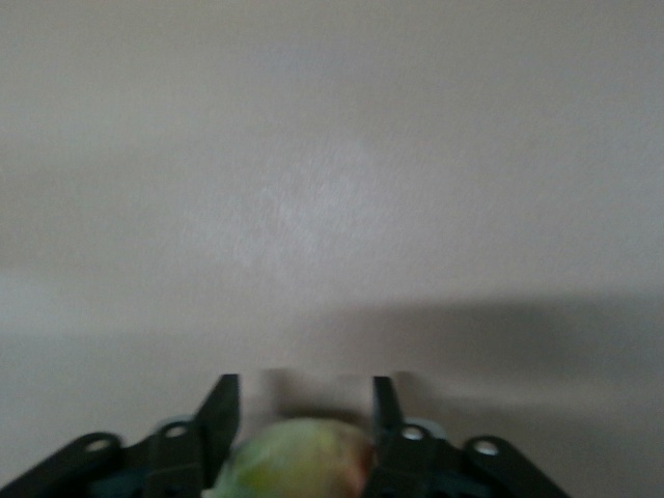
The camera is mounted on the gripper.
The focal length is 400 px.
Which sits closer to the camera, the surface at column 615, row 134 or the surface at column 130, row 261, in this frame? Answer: the surface at column 615, row 134
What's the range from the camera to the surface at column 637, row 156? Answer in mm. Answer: 158 mm
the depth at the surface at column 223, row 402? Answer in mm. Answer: 140 mm
